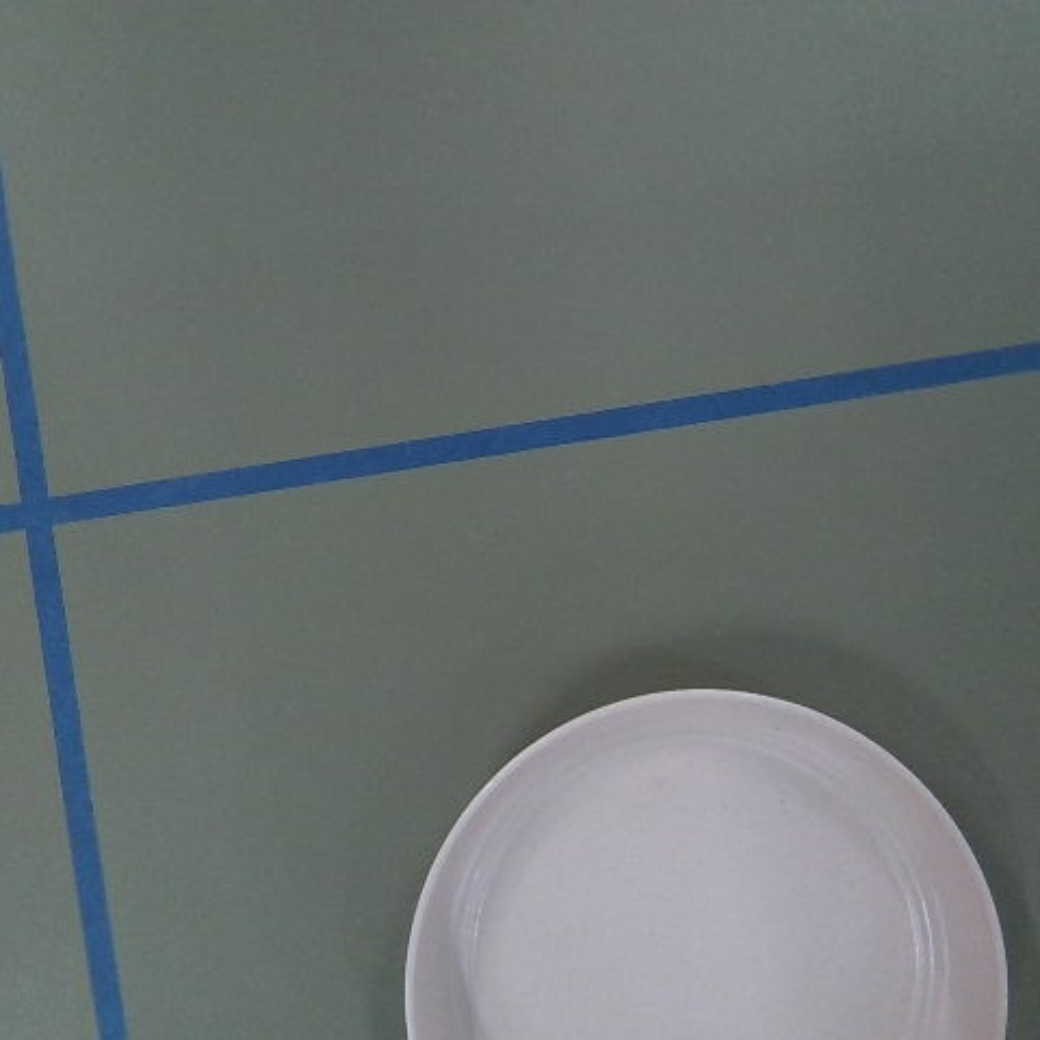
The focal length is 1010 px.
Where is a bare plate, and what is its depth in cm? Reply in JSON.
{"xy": [705, 889], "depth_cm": 35.3}
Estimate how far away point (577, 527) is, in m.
0.362
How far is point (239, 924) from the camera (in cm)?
36.0
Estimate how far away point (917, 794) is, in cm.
33.3
